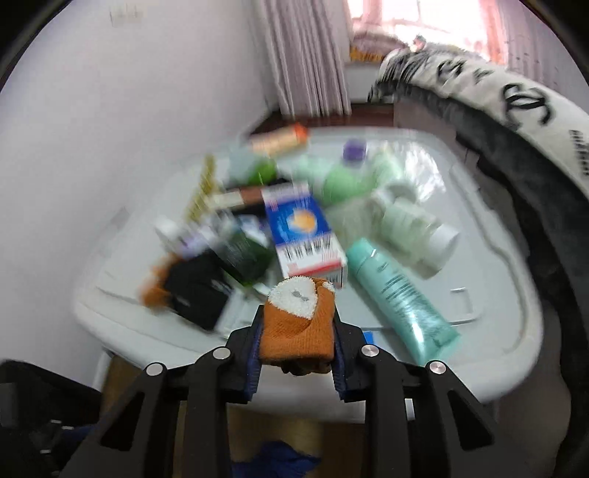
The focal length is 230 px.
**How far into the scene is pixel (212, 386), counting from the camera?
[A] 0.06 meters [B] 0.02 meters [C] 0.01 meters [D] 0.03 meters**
A

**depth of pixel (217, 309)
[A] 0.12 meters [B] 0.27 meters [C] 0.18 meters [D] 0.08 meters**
C

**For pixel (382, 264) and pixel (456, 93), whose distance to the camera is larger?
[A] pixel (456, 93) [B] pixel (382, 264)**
A

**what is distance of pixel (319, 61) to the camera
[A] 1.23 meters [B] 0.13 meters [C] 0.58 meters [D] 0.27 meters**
A

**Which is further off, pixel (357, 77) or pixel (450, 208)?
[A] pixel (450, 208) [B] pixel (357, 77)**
B

